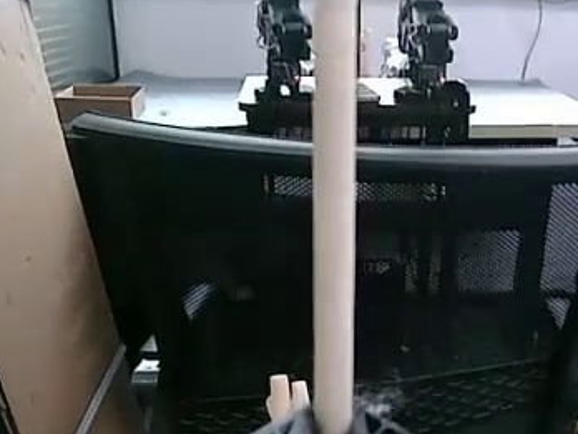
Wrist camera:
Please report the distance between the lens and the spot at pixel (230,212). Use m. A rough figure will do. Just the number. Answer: 0.66
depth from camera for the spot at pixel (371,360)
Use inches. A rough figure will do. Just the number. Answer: 28
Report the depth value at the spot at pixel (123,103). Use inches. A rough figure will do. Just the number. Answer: 64
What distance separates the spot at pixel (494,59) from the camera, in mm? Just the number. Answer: 2212
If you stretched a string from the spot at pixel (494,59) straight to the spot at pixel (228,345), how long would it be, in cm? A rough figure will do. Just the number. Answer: 171
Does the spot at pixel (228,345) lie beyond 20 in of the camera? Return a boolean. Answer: True
